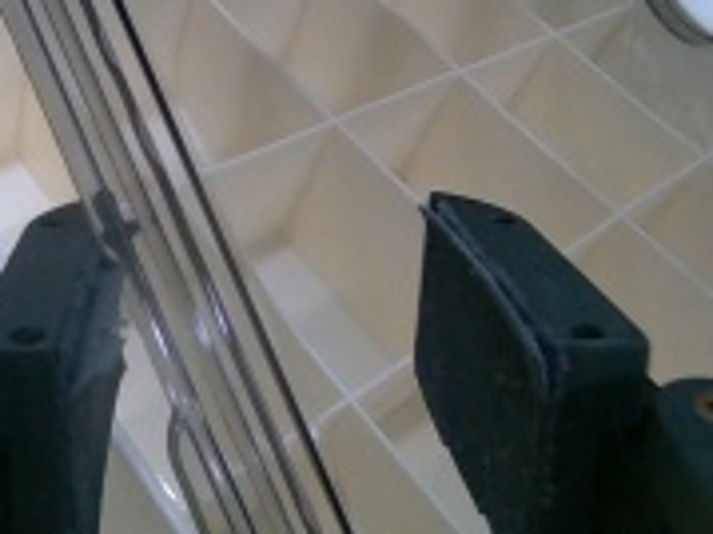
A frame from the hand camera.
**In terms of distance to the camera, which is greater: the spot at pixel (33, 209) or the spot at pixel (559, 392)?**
It would be the spot at pixel (33, 209).

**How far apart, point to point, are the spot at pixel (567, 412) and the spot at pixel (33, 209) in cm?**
About 19.6 centimeters apart.

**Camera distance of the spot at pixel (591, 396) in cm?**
Close to 7.4 centimeters.

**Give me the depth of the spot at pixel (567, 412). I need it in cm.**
It's roughly 7.3 centimeters from the lens.

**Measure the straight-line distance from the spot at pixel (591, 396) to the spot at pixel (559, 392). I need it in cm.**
They're about 0.3 centimeters apart.

